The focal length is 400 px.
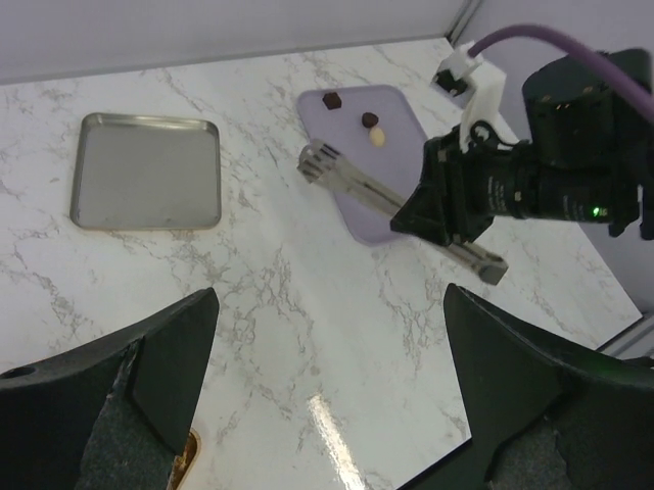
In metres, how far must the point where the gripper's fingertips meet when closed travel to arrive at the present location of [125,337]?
0.072

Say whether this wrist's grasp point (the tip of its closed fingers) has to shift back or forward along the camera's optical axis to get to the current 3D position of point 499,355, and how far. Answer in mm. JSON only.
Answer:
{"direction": "back", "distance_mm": 49}

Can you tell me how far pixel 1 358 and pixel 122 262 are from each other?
0.154m

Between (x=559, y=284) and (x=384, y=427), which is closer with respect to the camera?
(x=384, y=427)

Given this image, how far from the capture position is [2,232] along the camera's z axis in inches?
18.70

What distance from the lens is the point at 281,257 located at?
22.16 inches

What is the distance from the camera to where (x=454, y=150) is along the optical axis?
0.327 meters

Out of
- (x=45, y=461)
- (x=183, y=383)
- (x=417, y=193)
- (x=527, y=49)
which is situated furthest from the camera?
(x=527, y=49)

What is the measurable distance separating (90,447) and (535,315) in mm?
688

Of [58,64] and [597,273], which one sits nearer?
[58,64]

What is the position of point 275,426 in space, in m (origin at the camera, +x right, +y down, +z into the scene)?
(-0.068, 0.212, 0.470)

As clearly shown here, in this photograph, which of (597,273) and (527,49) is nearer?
(597,273)

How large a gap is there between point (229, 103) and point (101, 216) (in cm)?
27.1

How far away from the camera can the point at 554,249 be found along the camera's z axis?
2.355 feet

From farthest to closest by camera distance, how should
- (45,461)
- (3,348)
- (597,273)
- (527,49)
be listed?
(527,49) > (597,273) > (3,348) > (45,461)

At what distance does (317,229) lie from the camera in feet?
1.961

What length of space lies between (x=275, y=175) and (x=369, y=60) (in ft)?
1.156

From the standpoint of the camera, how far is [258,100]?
2.196ft

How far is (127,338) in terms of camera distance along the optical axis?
9.5cm

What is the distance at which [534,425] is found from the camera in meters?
0.083

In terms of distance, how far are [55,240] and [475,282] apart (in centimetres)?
59.4

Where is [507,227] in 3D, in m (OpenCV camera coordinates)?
(0.310, -0.035, 0.708)

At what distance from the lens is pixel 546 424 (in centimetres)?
7.8

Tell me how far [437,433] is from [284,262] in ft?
1.001

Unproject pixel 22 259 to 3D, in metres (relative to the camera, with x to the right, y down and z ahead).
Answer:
(-0.367, 0.015, 0.469)

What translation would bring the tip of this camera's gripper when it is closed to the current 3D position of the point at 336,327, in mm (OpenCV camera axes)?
(7, 90, 394)

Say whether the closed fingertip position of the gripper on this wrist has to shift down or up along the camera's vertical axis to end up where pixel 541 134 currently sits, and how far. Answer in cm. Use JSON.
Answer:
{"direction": "up", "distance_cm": 9.3}
